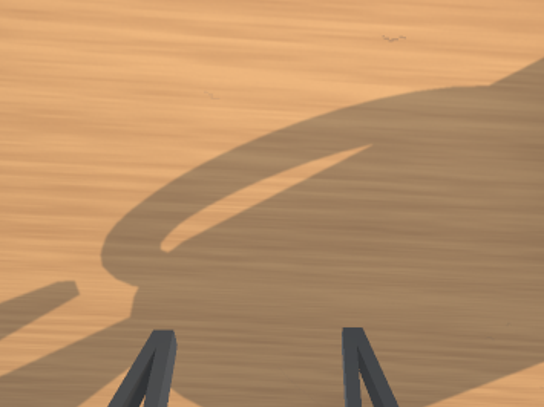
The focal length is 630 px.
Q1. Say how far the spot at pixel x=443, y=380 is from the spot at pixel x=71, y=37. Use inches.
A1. about 5.7 in

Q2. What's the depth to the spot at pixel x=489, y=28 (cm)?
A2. about 11.3 cm

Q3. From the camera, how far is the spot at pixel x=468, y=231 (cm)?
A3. about 14.9 cm

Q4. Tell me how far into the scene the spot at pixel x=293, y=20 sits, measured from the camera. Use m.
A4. about 0.115 m

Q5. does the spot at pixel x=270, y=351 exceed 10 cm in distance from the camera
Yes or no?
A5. yes

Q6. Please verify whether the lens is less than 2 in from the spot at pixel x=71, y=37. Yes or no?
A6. no

